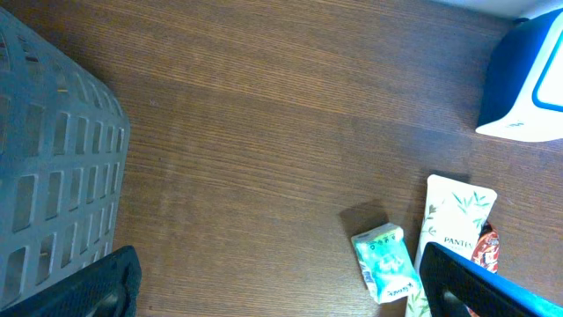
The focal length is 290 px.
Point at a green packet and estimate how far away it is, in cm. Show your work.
Pixel: (391, 278)
Opposite edges: (374, 229), (398, 298)
Apparent size = √((398 - 374)² + (298 - 229)²) = 73 px
Physical size ≈ 7.5 cm
Depth = focal length · physical size / apparent size = 290 · 7.5 / 73 = 29.8 cm
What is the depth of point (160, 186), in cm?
30.9
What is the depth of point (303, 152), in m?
0.324
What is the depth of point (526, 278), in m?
0.352
